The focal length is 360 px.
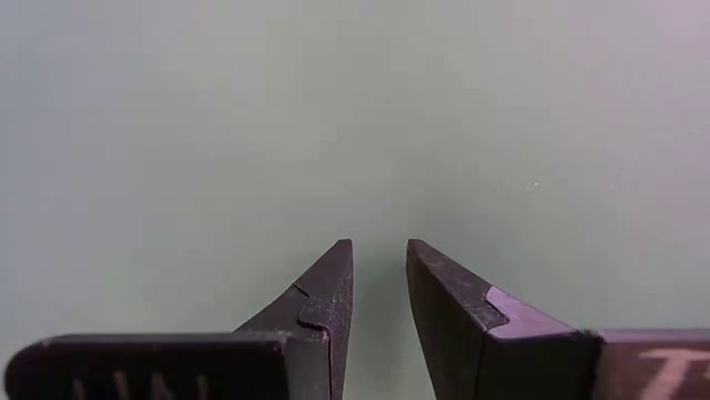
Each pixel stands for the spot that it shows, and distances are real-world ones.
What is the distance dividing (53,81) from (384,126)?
0.142 metres

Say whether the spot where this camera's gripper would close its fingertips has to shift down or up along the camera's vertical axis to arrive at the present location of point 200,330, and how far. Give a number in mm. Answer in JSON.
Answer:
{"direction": "down", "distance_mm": 25}

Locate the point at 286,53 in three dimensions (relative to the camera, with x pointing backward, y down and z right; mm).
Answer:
(-133, -53, -24)

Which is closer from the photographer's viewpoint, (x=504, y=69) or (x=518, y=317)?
(x=518, y=317)

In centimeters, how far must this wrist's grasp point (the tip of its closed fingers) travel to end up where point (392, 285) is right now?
0.8

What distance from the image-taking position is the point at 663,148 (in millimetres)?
104

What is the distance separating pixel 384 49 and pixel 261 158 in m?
0.057

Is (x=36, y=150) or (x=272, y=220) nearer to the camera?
(x=272, y=220)

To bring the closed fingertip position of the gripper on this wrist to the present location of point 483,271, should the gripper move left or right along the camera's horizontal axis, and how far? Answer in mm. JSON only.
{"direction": "right", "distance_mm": 28}

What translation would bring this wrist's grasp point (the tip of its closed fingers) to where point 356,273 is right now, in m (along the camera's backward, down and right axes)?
(-0.006, 0.004, -0.009)

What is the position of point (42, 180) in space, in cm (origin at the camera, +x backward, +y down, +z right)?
(-14.5, -0.8, -12.4)

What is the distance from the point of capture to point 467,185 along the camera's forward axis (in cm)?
11.3

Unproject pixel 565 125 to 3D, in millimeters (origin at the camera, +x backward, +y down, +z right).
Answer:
(-110, -23, 65)

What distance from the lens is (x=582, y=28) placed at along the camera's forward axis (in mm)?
114

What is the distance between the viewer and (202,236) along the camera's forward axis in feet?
0.417

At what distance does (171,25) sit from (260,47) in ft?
0.137

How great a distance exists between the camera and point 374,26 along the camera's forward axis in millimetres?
128

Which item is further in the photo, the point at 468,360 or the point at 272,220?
the point at 272,220

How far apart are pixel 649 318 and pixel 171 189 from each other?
15.4cm

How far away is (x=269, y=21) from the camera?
0.449 ft

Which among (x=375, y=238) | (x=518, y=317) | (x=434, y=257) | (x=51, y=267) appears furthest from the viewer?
(x=51, y=267)

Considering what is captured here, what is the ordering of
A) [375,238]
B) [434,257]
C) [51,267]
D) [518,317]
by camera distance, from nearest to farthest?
[518,317] → [434,257] → [375,238] → [51,267]

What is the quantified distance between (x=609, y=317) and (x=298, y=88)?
119 mm

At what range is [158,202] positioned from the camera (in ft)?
0.435

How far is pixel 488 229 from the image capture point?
0.109m

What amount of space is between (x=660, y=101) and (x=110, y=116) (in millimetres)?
190

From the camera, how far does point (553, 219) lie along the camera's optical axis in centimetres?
10.6
